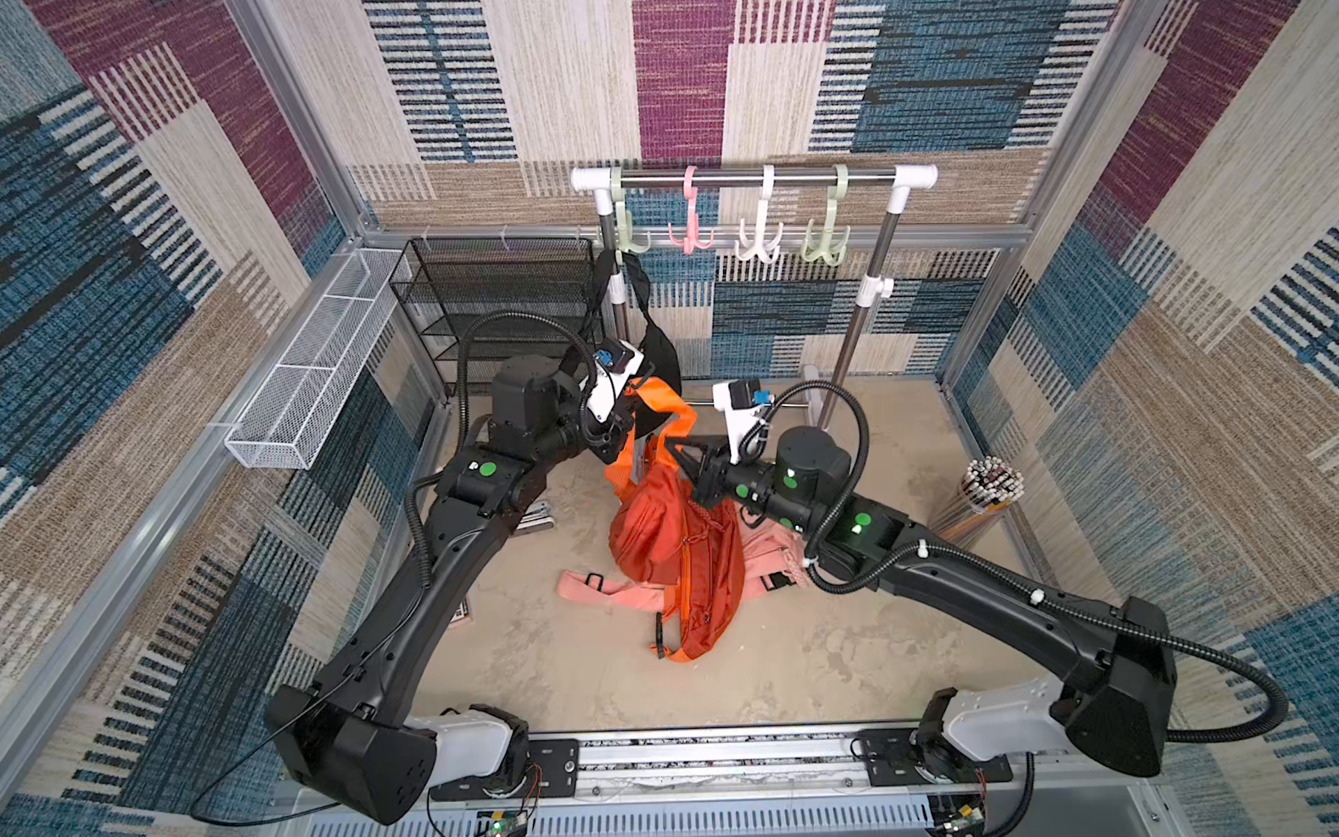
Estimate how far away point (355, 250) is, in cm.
90.5
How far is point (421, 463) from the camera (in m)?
1.162
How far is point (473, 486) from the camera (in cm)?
49.1
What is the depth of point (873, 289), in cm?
80.0
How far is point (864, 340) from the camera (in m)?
1.194
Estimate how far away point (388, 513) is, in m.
1.046
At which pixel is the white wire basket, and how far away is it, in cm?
(356, 293), 90.7 cm
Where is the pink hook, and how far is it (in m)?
(691, 245), 0.760 m
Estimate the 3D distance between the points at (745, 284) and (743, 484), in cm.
60.7
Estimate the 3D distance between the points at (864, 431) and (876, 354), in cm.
74.5
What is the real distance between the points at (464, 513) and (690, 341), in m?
0.787
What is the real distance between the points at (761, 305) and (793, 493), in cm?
67.7
